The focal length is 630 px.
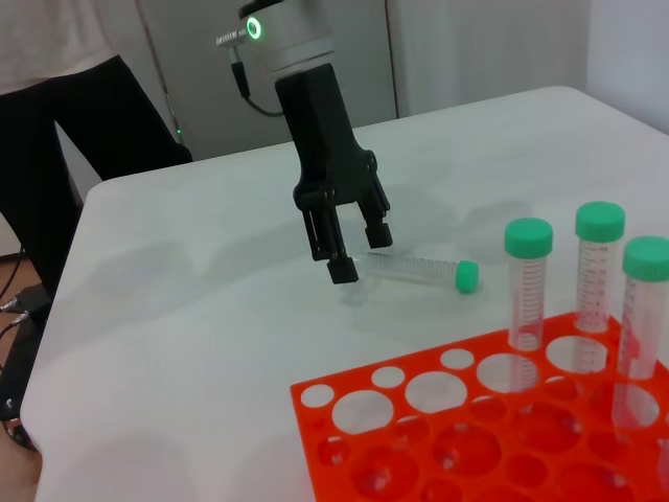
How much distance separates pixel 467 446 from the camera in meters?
0.29

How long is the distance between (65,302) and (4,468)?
3.968ft

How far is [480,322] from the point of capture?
44.8 cm

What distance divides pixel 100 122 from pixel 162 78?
1.507 feet

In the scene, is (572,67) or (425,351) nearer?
(425,351)

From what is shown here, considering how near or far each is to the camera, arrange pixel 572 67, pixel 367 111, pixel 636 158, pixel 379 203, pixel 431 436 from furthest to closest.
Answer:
1. pixel 367 111
2. pixel 572 67
3. pixel 636 158
4. pixel 379 203
5. pixel 431 436

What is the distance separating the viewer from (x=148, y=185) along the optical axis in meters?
0.72

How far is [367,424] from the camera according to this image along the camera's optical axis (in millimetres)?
343

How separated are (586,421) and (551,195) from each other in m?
0.34

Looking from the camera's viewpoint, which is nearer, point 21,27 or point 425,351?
point 425,351

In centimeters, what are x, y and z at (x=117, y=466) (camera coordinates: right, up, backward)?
(-13.1, -12.6, -37.5)

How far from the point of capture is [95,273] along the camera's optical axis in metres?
0.57

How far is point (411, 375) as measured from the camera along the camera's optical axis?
1.062 ft

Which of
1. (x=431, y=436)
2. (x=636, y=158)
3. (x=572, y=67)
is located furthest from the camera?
(x=572, y=67)

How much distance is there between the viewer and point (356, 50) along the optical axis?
179.7cm

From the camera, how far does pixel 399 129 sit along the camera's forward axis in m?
0.78

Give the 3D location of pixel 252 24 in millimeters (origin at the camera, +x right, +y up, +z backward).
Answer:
(-57, 147, -410)

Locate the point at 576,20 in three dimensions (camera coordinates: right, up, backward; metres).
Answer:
(0.350, 0.347, -0.953)

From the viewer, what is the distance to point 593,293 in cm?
32.1

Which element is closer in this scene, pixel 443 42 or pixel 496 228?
pixel 496 228

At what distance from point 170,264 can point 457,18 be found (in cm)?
99.0

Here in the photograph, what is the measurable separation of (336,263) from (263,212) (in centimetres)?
19.3

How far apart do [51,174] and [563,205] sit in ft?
3.91
